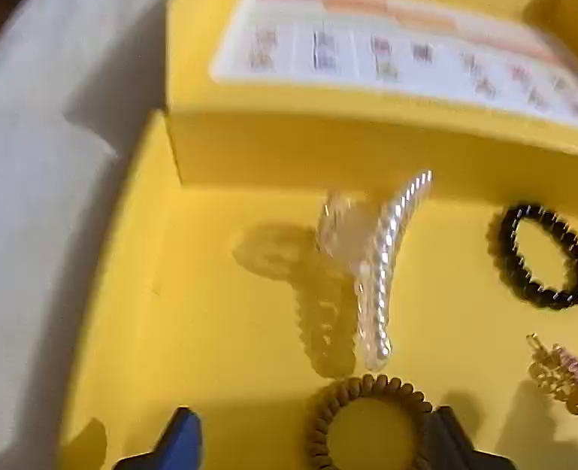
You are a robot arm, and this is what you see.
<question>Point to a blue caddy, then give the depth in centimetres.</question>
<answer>I don't see any blue caddy in this image.</answer>
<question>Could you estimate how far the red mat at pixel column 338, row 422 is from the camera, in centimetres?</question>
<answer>I'd need a view that shows the red mat, and this one doesn't.</answer>
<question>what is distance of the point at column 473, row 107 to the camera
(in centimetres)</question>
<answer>23.8 centimeters</answer>
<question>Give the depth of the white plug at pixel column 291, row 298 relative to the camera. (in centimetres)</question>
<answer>I don't see a white plug.</answer>
